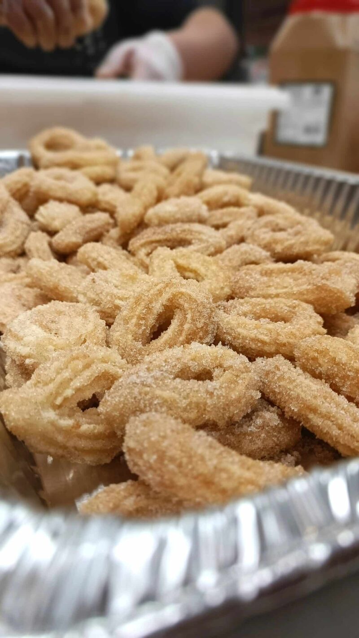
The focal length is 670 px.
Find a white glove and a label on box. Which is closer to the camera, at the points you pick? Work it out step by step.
White glove: at (143, 59), depth ≈ 92.0 cm
Label on box: at (306, 114), depth ≈ 78.8 cm
Comparison: 78.8 < 92.0
Answer: label on box
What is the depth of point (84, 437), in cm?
43.9
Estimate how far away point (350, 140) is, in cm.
77.5
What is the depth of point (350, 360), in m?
0.459
